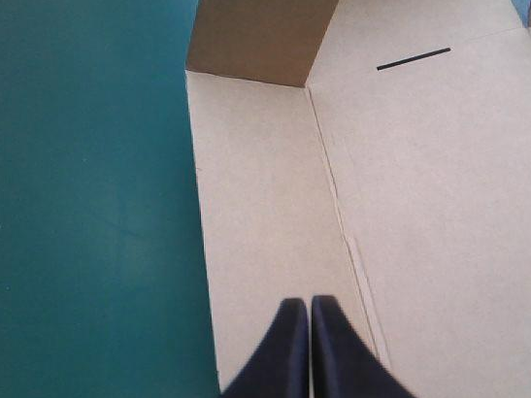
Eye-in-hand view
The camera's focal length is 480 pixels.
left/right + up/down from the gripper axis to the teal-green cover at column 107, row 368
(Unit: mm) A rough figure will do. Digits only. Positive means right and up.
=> -133, -147
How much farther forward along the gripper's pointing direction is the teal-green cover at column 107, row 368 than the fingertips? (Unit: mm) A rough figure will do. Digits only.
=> 168
